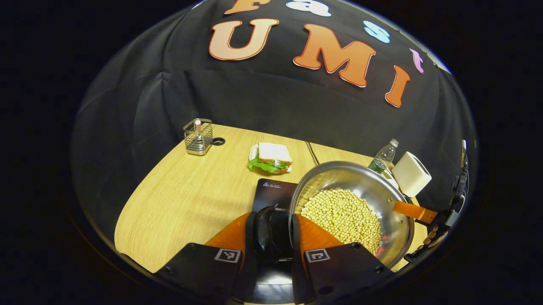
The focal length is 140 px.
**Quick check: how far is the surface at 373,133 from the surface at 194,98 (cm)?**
109.3 centimeters

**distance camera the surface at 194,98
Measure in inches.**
24.7 inches

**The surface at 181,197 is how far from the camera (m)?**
0.271 meters

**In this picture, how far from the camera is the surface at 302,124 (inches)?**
26.3 inches

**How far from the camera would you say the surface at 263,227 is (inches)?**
4.1 inches

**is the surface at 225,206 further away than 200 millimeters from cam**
yes

